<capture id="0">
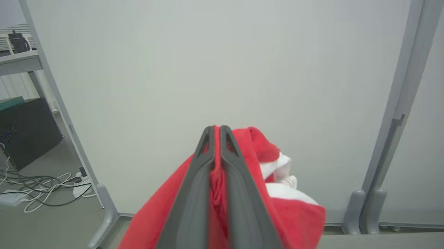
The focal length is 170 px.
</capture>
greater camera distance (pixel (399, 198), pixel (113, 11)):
Pixel (399, 198).
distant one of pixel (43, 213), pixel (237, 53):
Pixel (43, 213).
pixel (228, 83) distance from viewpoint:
461 mm.
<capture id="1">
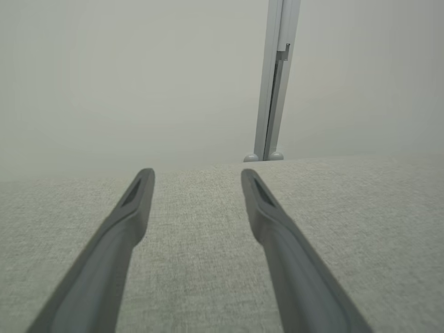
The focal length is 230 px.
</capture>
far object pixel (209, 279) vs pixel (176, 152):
Pixel (176, 152).
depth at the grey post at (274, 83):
548 mm.
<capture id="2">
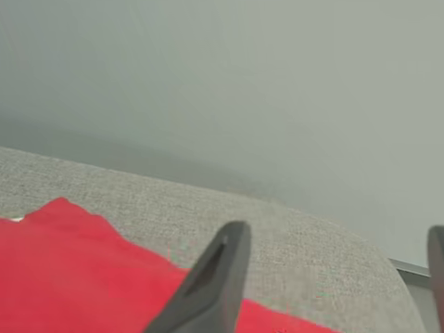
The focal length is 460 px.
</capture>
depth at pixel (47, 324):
165 mm.
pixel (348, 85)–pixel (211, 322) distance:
444 mm.
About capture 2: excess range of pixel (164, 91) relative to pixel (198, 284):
434 mm.
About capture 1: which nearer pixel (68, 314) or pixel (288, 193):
Pixel (68, 314).
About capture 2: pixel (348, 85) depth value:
486 mm.
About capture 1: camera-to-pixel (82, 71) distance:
436 mm.
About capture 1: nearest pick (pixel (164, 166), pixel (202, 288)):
Pixel (202, 288).
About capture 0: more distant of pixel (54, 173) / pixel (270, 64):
Pixel (54, 173).
